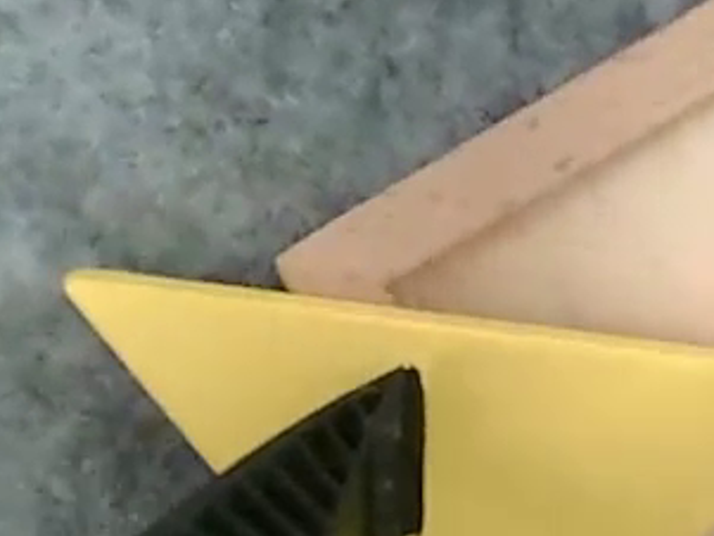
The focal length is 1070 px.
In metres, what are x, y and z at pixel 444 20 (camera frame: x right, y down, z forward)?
(0.011, -0.031, 0.132)

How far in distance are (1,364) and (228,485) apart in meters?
0.050

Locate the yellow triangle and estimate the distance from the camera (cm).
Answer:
(544,454), 12.6 cm

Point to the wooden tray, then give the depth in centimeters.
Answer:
[705,46], 12.3 centimeters

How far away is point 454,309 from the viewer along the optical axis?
138 mm

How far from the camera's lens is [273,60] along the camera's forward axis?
13.4 cm

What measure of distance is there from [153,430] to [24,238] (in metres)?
0.029

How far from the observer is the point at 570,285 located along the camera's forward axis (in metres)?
0.137

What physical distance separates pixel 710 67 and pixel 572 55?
18mm

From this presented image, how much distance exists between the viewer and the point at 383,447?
113mm

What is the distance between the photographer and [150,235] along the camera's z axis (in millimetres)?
138

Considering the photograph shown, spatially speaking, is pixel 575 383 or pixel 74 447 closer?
pixel 575 383

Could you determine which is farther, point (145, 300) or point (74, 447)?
point (74, 447)

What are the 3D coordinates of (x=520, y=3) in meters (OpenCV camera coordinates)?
(0.020, -0.033, 0.132)

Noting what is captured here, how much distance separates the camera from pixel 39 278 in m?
0.139

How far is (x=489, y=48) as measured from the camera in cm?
13.3

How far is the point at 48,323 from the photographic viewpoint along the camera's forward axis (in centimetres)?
14.0
